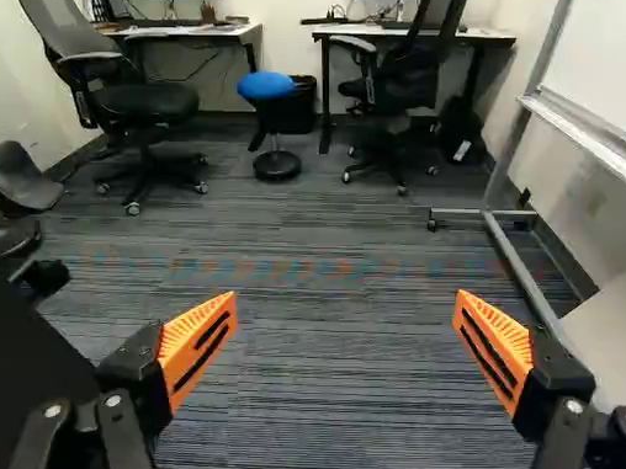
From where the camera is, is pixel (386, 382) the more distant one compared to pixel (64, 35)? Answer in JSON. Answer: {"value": false}
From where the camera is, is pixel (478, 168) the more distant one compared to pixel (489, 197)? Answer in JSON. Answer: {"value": true}
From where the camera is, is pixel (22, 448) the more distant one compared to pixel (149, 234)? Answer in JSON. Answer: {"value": false}
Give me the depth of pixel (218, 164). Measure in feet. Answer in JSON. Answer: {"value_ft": 7.0}
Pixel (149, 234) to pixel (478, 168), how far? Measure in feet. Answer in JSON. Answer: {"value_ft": 7.0}
